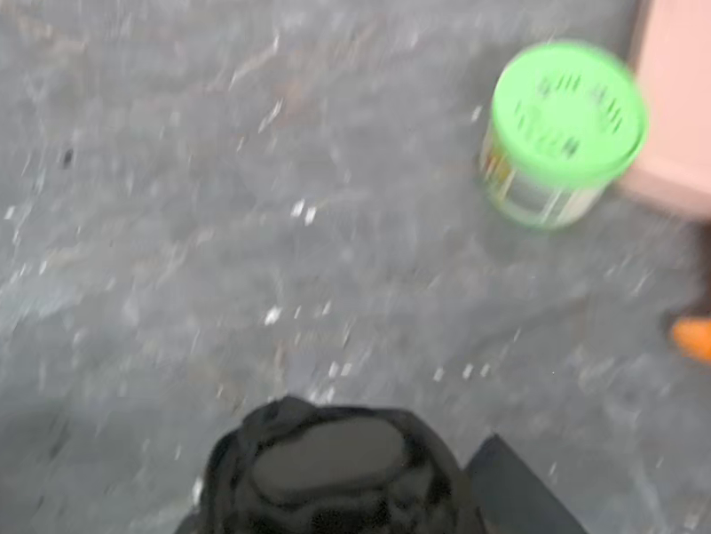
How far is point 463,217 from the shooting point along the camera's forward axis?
30.3 cm

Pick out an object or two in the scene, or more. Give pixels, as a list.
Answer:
- black umbrella [327,504]

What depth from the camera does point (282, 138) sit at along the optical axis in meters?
0.321

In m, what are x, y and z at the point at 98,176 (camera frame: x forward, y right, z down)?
(0.313, -0.136, -0.046)

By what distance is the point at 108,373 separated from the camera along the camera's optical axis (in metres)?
0.277

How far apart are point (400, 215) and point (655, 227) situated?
5.06 inches

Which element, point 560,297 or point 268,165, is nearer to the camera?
point 560,297

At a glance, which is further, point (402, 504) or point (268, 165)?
point (268, 165)

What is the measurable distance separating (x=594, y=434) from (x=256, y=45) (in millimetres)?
261

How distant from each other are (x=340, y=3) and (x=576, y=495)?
278 millimetres

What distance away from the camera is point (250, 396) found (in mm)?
273

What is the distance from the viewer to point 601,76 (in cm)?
26.9

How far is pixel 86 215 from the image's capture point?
30.5 cm

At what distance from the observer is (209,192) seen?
30.9cm

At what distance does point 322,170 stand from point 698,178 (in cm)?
18.3

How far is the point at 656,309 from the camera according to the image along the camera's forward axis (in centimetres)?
28.6

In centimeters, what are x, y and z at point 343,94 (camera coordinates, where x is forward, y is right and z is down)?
(33.0, -0.7, -9.2)

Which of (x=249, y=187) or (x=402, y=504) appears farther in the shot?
(x=249, y=187)
